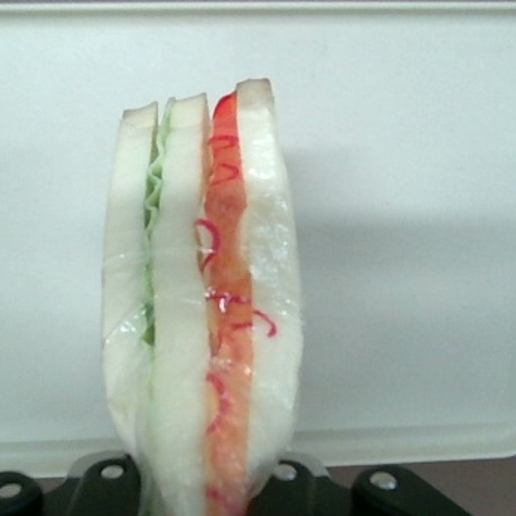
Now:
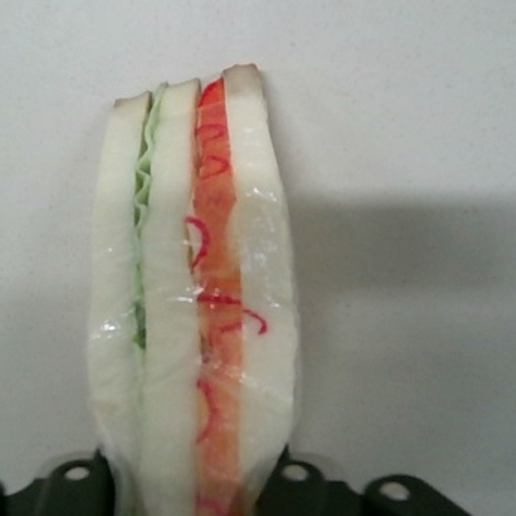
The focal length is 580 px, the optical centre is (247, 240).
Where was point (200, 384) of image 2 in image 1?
moved
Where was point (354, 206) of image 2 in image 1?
[320, 200]
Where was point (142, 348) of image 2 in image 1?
moved
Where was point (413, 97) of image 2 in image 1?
[354, 138]
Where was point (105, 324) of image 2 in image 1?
moved
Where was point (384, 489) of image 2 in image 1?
on the gripper
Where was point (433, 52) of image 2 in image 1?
[366, 113]
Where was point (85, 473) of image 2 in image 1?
on the gripper
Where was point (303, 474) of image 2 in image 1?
on the gripper
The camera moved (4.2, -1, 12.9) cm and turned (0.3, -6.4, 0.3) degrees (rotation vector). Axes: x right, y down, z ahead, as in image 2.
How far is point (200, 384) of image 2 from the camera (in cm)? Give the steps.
Same point in image 1: it moved, so can't triangulate
Depth by eye ≈ 12.2 cm
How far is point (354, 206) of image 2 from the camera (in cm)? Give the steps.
Same point in image 1: (320, 200)
Lens distortion: small
Without the rotation = (320, 200) rotated by (-0.3, 6.4, -0.3) degrees = (387, 202)
Parallax in x = 387 - 354 = 33 px
Pixels from centre = 387 - 247 = 140 px
Depth = (focal length · move right - pixels from centre · move ahead) / parallax = (580 · 4.2 - 140 · 12.9) / 33 = (2436 - 1806) / 33 = 630 / 33 = 19.1 cm
